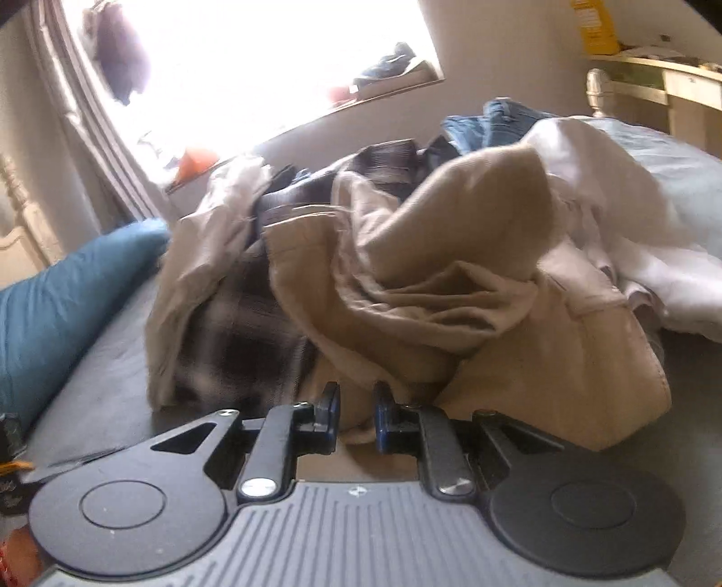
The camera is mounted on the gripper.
Depth ordering question: the point at x=182, y=102 in front of the point at x=632, y=264 relative to the camera?
A) No
B) Yes
Answer: A) No
Taking 10 cm as the threshold, is the point at x=348, y=407 beyond it from the camera?
A) Yes
B) No
Answer: A) Yes
farther from camera: the point at x=166, y=165 or the point at x=128, y=402?
A) the point at x=128, y=402
B) the point at x=166, y=165
Answer: B) the point at x=166, y=165
